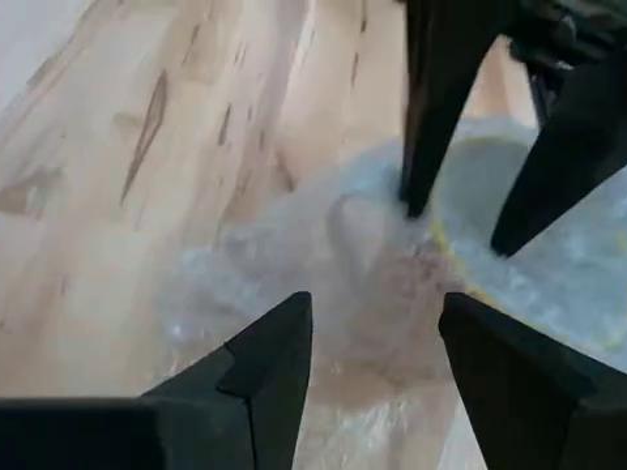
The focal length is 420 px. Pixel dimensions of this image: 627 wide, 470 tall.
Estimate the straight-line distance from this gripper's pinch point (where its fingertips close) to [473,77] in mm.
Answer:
73

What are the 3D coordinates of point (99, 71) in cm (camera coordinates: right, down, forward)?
(-12.6, -9.7, 25.9)

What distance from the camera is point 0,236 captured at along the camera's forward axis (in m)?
0.195

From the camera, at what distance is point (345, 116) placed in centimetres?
30.5

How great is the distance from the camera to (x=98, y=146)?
0.233m

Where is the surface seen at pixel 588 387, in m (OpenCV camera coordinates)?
(0.040, 0.022, 0.057)

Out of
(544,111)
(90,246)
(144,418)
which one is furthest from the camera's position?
(544,111)

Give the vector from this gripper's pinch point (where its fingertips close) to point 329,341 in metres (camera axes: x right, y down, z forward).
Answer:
(-0.009, 0.034, 0.106)

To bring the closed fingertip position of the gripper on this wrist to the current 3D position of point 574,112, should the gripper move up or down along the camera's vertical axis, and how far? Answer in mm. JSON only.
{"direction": "up", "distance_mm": 62}

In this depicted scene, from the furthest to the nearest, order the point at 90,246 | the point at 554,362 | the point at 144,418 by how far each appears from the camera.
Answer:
the point at 90,246 → the point at 554,362 → the point at 144,418

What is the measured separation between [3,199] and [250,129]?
0.133 meters

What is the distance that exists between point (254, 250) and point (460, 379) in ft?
0.501

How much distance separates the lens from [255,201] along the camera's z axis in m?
0.245

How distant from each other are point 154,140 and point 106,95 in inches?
1.57

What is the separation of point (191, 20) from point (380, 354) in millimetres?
262

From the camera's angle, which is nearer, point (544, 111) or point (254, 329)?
point (254, 329)

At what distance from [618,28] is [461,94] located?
0.180 ft

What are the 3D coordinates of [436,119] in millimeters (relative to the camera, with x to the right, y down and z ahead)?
(38, -35, 127)

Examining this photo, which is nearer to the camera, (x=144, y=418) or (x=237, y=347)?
(x=144, y=418)

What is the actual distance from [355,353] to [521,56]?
0.385 meters

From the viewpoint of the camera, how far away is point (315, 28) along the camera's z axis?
34.8 centimetres

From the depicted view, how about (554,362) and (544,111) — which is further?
(544,111)

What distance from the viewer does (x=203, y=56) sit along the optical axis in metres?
0.291

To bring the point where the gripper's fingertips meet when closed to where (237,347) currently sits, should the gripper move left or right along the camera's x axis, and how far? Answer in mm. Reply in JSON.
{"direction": "left", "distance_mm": 31}

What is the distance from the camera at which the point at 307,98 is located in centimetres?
30.2

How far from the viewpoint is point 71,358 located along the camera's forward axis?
0.179m

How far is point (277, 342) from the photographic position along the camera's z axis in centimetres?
7.5
